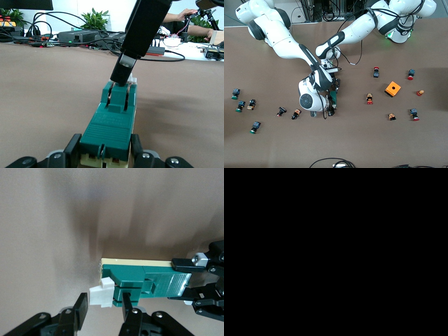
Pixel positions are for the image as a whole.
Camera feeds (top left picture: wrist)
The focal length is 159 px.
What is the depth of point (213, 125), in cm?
22.0
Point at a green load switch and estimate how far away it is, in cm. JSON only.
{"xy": [109, 132], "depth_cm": 15.1}
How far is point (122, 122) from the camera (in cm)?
16.6
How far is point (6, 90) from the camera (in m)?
0.286
